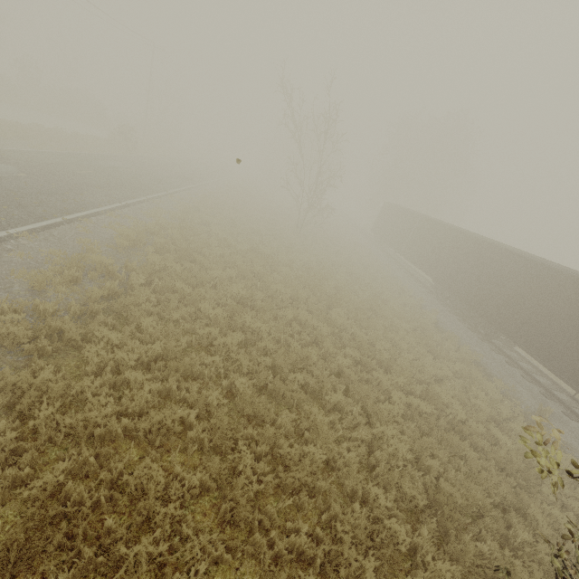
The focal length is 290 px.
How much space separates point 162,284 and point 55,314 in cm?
293

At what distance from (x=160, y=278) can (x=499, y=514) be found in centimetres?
1109

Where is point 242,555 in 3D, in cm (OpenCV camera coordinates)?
(-68, 391, 425)

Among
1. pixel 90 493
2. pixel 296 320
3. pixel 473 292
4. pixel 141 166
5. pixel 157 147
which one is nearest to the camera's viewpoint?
pixel 90 493

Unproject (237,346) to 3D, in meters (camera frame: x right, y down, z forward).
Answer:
(-1.46, 1.59, 8.15)

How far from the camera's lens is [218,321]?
856 cm

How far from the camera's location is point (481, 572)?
16.3 feet

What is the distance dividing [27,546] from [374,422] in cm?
650

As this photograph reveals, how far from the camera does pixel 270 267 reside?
15.4m

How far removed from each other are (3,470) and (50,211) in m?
10.1

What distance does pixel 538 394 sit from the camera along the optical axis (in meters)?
12.1

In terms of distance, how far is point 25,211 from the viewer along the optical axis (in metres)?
10.2

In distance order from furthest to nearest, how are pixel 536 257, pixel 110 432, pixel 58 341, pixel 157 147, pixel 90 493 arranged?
pixel 157 147
pixel 536 257
pixel 58 341
pixel 110 432
pixel 90 493

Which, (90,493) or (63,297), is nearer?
(90,493)

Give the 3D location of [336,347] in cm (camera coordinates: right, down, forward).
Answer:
(156, 195, 966)

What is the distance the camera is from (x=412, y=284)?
22.8 metres

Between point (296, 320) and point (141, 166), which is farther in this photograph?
point (141, 166)

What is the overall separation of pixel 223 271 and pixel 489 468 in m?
10.6

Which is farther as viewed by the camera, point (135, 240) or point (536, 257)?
point (536, 257)

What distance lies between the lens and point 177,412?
5.12 metres
